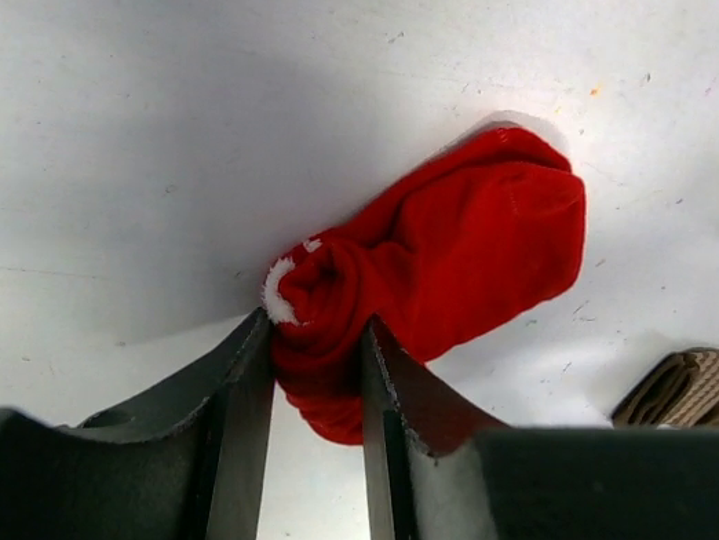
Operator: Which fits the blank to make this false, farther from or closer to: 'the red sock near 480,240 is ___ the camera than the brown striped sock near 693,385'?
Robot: farther from
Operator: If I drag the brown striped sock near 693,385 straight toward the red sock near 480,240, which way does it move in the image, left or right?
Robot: left
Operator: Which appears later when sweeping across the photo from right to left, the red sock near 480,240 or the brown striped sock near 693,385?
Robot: the red sock
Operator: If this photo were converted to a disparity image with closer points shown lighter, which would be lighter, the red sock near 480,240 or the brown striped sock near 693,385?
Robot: the red sock
